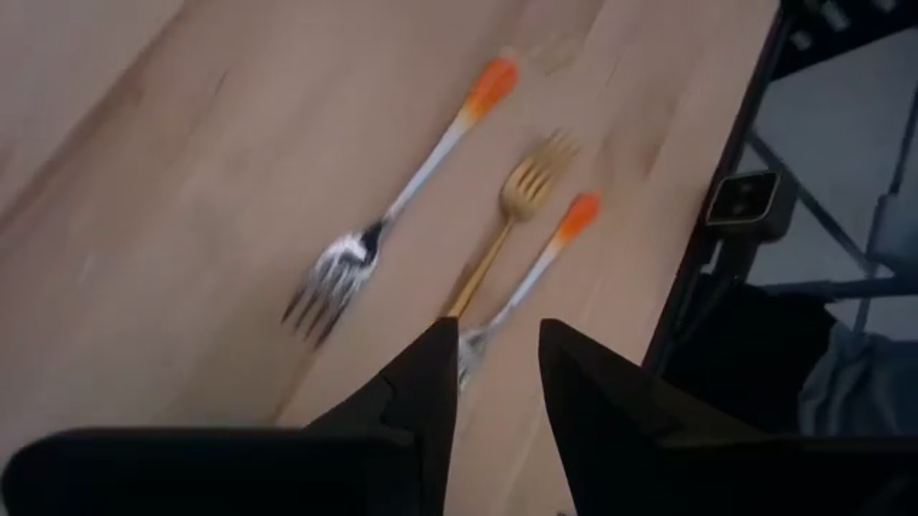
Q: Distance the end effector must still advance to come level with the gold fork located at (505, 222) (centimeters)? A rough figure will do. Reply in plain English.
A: The gold fork located at (505, 222) is 18 cm ahead.
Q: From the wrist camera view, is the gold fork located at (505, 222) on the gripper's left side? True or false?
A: false
